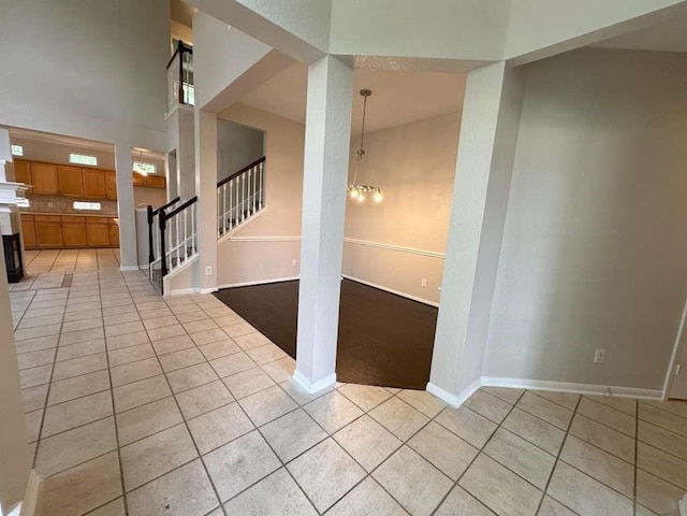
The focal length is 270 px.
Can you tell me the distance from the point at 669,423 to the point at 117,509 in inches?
139

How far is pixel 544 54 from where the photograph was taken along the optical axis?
5.29 ft

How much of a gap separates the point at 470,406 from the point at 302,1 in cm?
291

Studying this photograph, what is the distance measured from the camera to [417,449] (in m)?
1.64

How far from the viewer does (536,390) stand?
2303 mm

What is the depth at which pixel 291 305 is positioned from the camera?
13.0ft

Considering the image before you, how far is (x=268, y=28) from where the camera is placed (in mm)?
1544

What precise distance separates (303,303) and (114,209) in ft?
29.4

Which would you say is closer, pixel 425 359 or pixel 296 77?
pixel 425 359

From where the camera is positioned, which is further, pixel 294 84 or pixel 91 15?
pixel 91 15

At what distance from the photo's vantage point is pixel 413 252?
457cm

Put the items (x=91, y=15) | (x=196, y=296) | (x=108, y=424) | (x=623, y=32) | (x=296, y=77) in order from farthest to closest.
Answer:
(x=91, y=15), (x=196, y=296), (x=296, y=77), (x=108, y=424), (x=623, y=32)

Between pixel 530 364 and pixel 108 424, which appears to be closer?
pixel 108 424

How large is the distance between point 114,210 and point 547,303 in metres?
10.4

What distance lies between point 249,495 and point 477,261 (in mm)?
1874

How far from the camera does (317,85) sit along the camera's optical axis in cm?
183

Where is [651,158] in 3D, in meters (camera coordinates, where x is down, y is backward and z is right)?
(-0.72, -1.98, 2.24)

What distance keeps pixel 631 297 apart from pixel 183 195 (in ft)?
19.0

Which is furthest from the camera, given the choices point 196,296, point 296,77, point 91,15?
point 91,15

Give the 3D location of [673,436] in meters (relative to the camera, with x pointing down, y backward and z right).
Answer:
(1.24, -1.88, 2.28)

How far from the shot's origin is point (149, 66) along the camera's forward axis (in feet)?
18.2

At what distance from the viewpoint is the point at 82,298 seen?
3686mm

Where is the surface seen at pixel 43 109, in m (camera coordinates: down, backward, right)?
(-2.46, -4.48, -4.96)
